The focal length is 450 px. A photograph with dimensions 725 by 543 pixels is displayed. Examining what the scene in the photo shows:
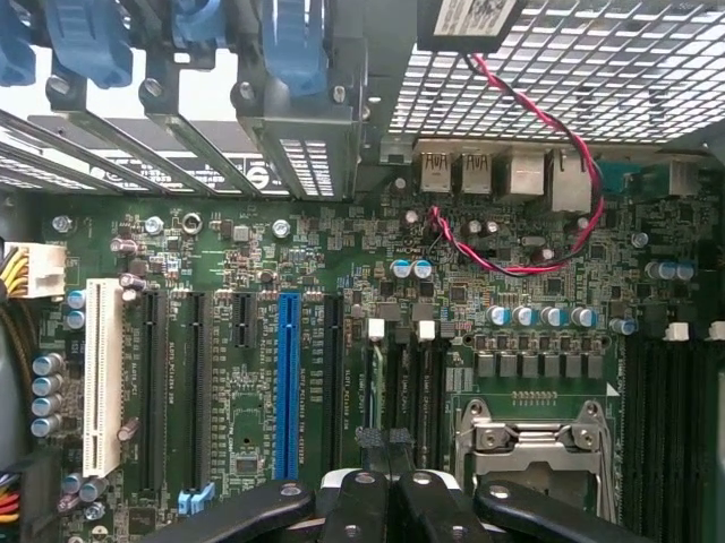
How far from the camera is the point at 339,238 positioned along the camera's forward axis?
0.21 m

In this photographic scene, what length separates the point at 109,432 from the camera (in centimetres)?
19.3

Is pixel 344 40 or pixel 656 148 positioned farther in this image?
pixel 656 148

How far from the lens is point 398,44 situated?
0.10 m

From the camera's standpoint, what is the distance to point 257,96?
99 millimetres

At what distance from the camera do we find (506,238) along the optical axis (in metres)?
0.21

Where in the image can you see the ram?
[380, 379]

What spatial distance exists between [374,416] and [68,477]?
0.14 meters

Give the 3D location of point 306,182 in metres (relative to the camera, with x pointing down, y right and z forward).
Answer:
(-0.035, -0.021, 0.167)

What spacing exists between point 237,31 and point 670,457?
251 mm

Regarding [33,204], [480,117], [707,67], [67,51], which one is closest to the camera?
[67,51]

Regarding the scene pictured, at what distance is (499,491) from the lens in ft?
0.30

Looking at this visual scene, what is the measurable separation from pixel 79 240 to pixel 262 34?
0.16 metres

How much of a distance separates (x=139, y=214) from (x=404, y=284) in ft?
0.42

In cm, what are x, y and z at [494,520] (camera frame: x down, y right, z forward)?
(4.8, 2.6, 8.7)

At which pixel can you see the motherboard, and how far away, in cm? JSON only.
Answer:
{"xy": [340, 339], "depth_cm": 20.1}

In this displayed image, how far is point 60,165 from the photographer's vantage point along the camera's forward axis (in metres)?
0.15

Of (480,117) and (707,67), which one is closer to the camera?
(707,67)

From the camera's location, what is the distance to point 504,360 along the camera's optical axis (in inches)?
8.08
